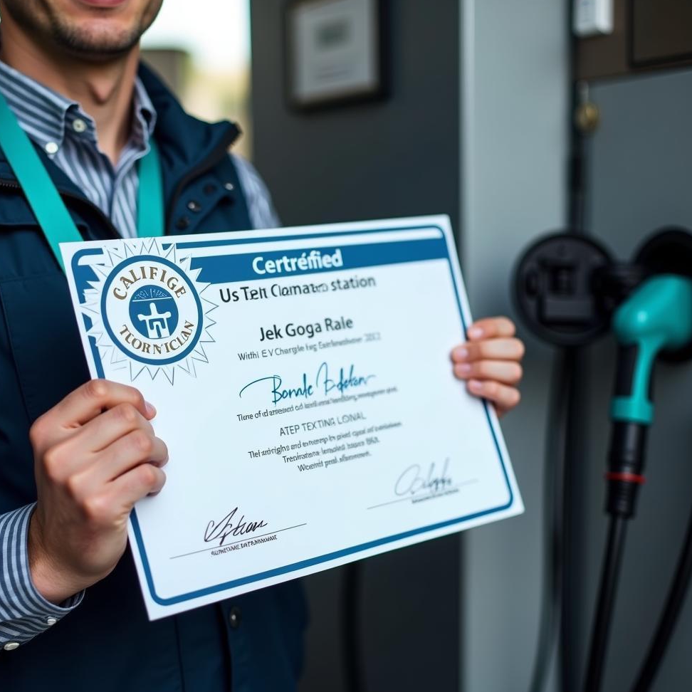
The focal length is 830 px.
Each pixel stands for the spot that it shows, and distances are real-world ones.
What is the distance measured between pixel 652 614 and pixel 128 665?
764 millimetres

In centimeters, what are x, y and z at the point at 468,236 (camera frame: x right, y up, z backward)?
(19, 17, -127)

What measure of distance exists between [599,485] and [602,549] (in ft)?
0.34

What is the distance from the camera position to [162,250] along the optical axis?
2.73 ft

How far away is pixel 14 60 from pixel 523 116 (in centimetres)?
75

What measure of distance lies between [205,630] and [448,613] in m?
0.52

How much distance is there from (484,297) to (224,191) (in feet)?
1.53

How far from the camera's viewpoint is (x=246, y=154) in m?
6.21

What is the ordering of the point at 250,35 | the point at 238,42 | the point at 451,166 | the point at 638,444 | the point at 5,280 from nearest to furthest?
the point at 5,280 → the point at 638,444 → the point at 451,166 → the point at 250,35 → the point at 238,42

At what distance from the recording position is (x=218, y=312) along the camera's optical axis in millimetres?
853

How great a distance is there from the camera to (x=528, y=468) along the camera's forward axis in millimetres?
1351

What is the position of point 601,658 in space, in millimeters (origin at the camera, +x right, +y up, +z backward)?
(338, -412, -1102)

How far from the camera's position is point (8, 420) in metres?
0.84

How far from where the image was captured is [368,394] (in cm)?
94

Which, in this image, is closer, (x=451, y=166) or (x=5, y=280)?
(x=5, y=280)

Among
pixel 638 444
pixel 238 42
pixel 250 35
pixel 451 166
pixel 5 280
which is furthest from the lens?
pixel 238 42

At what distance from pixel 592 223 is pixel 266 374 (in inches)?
27.3

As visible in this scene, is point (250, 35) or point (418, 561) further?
point (250, 35)

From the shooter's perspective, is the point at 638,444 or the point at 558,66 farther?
the point at 558,66

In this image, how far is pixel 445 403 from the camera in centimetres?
100

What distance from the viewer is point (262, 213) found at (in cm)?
123

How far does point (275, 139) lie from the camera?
1.62 metres

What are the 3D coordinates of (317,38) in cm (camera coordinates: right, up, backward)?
(-5, 55, -150)
